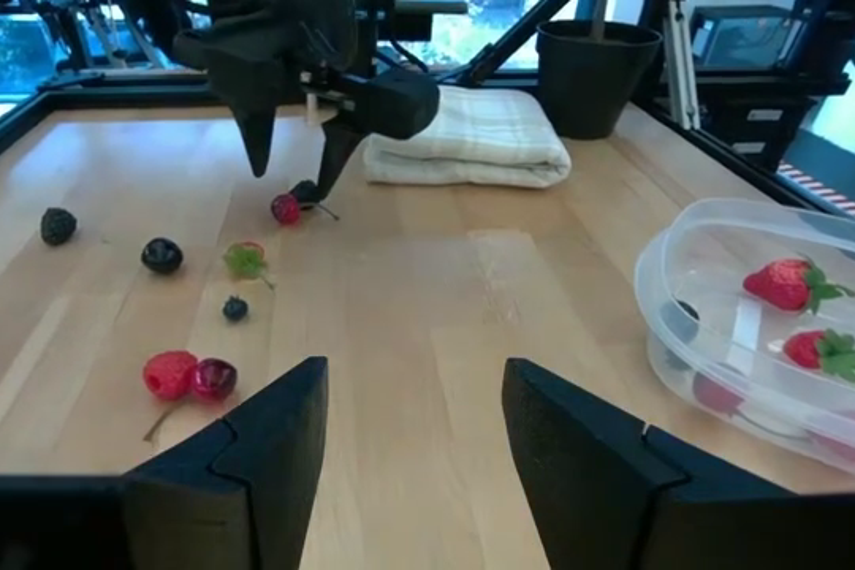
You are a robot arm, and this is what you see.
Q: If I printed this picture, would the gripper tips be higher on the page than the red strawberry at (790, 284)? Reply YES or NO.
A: NO
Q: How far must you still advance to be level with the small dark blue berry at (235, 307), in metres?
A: 0.184 metres
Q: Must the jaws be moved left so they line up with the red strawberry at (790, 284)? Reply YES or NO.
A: NO
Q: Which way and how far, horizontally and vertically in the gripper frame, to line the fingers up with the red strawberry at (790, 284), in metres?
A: 0.239 metres right and 0.044 metres down
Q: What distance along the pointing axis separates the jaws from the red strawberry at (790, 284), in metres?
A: 0.190 metres
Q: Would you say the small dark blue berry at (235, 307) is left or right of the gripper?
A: left
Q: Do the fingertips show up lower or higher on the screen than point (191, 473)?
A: higher
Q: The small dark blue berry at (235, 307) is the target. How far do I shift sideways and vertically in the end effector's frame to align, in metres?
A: 0.092 metres left and 0.058 metres down
